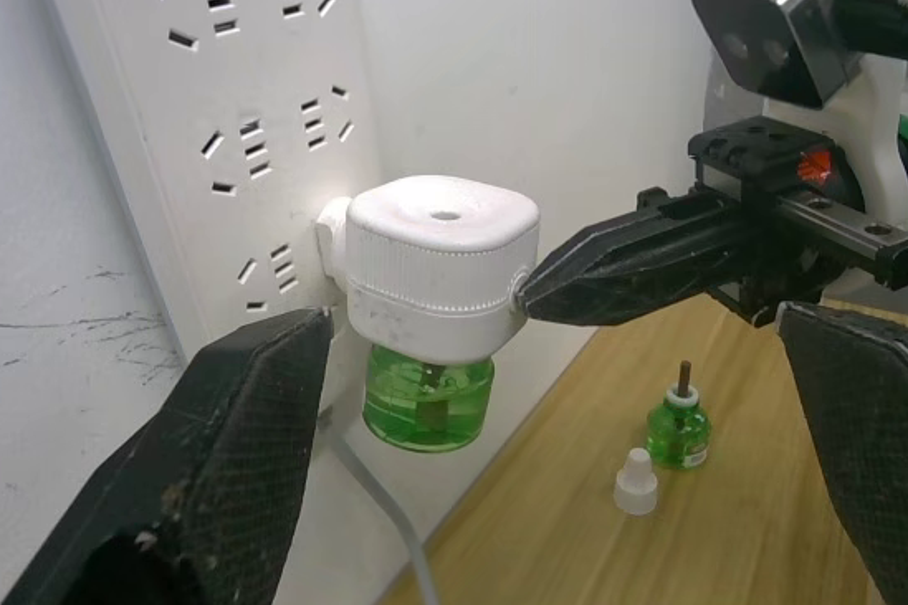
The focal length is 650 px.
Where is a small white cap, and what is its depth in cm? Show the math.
Position in the image: (634, 481)
Edge pixels: (633, 514), (639, 449)
Apparent size = √((639 − 633)² + (514 − 449)²) = 65 px
Actual size ≈ 4.0 cm
Distance from the camera = focal length × actual size ÷ apparent size = 650 × 4.0 ÷ 65 = 40.0 cm
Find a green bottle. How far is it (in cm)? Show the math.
Position in the image: (678, 423)
Edge pixels: (678, 381), (678, 466)
Apparent size = 466 − 381 = 85 px
Actual size ≈ 5.6 cm
Distance from the camera = focal length × actual size ÷ apparent size = 650 × 5.6 ÷ 85 = 42.8 cm
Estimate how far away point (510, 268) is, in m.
0.175
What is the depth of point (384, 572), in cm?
34.9
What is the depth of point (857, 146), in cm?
19.3
